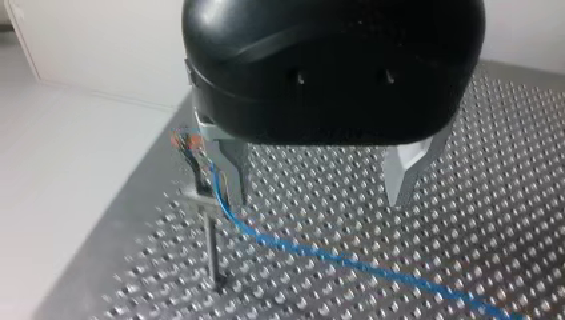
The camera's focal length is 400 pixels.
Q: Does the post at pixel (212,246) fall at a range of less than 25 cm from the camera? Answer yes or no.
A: No.
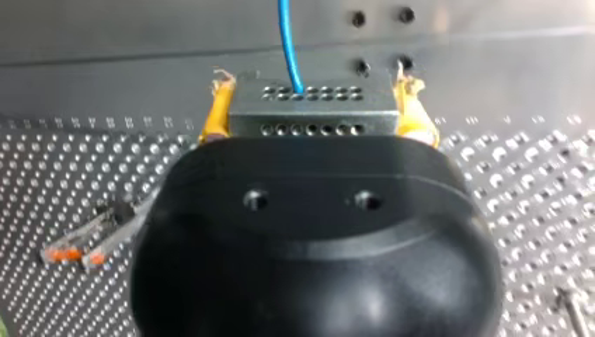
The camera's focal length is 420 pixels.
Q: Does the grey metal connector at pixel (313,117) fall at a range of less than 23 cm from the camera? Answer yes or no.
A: Yes.
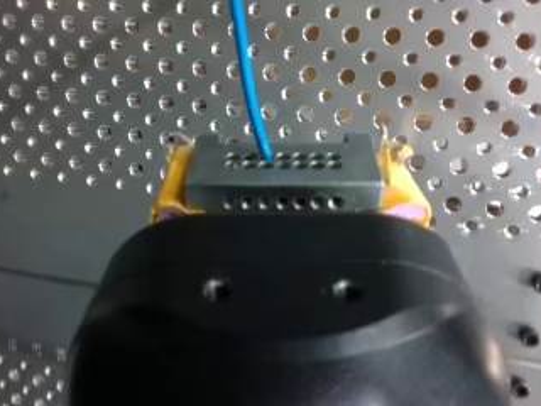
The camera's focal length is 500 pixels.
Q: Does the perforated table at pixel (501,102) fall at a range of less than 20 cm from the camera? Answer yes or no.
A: No.
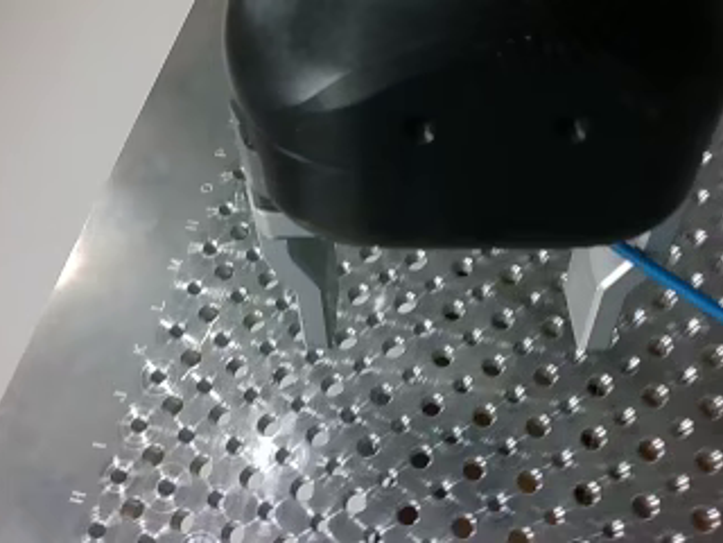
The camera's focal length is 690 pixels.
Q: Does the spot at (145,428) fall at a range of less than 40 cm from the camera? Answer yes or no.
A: Yes.
